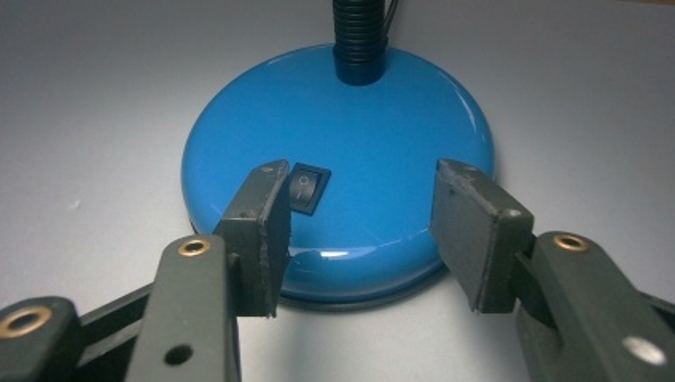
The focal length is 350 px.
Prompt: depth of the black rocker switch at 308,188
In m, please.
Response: Around 0.128 m.

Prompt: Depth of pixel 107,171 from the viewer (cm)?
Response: 17.4 cm or so.

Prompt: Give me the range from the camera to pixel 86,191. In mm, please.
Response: It's 168 mm away.

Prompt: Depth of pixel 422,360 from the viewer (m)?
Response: That's 0.117 m.

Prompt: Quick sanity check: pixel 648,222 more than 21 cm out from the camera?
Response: No

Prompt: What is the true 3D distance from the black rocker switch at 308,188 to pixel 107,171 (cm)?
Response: Around 11.6 cm.

